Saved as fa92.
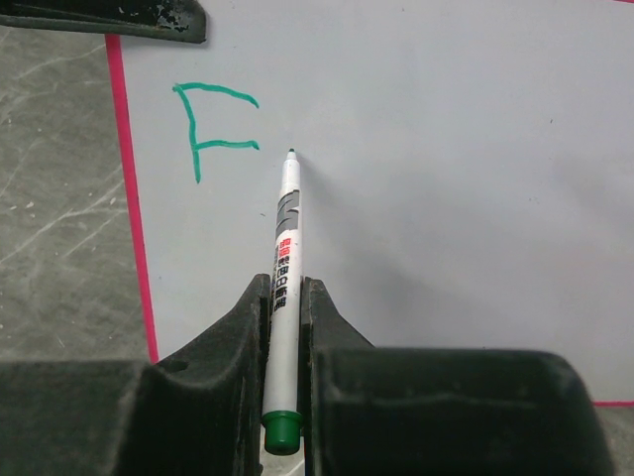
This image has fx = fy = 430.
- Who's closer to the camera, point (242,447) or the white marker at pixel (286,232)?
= point (242,447)
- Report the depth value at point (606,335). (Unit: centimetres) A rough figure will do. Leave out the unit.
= 32
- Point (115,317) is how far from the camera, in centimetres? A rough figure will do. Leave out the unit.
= 35
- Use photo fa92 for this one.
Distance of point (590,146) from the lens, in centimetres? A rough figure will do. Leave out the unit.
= 22
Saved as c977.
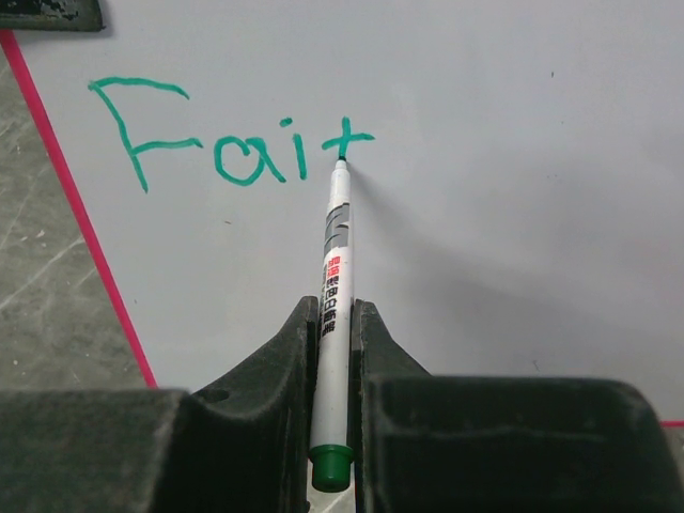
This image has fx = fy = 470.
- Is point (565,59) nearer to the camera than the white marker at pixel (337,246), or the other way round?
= white marker at pixel (337,246)
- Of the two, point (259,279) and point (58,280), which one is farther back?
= point (58,280)
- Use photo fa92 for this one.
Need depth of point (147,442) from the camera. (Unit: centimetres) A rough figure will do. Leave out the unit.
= 4
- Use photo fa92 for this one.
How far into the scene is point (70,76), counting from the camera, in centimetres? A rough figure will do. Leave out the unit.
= 40
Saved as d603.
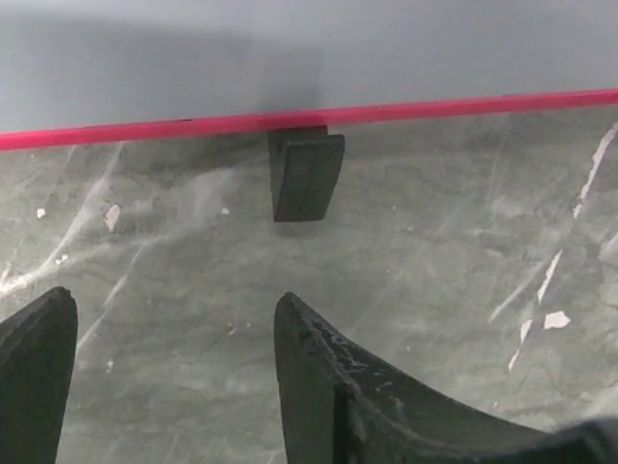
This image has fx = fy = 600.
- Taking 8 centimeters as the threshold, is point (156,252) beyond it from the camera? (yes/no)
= yes
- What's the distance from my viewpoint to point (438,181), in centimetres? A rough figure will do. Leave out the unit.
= 19
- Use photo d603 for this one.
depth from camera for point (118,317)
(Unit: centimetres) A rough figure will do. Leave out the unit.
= 17
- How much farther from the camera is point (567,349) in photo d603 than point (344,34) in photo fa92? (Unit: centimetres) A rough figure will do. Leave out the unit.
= 3
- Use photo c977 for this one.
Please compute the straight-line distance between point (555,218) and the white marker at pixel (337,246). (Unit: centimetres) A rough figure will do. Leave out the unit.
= 12
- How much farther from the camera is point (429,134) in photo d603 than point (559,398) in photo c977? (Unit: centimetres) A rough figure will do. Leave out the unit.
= 15
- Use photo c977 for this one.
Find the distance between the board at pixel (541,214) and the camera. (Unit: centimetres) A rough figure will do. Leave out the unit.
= 21
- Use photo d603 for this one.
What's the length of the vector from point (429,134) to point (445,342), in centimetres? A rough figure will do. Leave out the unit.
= 7
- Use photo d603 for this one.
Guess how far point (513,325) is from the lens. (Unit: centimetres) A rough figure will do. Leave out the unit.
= 21
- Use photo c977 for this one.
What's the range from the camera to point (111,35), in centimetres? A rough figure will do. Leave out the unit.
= 17
